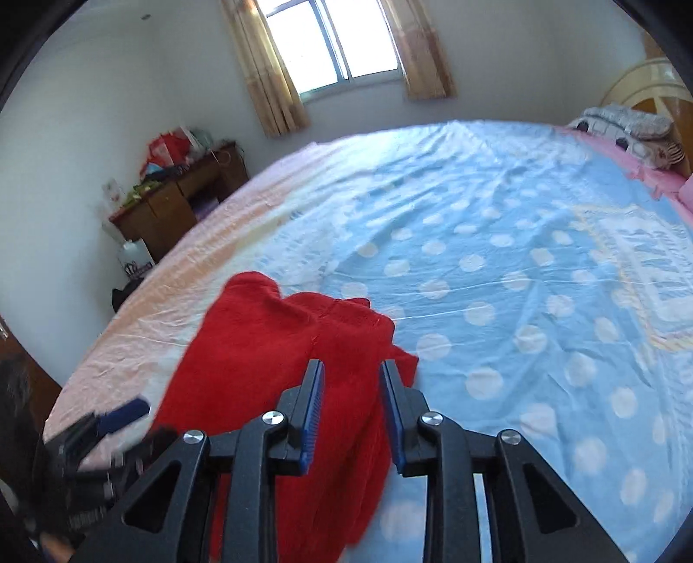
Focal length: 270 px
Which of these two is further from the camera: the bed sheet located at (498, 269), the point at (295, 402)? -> the bed sheet located at (498, 269)
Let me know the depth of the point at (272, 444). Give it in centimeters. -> The depth is 6.8 cm.
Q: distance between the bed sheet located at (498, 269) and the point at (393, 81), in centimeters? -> Close to 188.5 cm.
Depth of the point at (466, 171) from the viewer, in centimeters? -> Somewhere near 45.8 cm.
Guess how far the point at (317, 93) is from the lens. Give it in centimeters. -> Maybe 154.8 cm.
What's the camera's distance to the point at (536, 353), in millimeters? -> That's 169 mm.
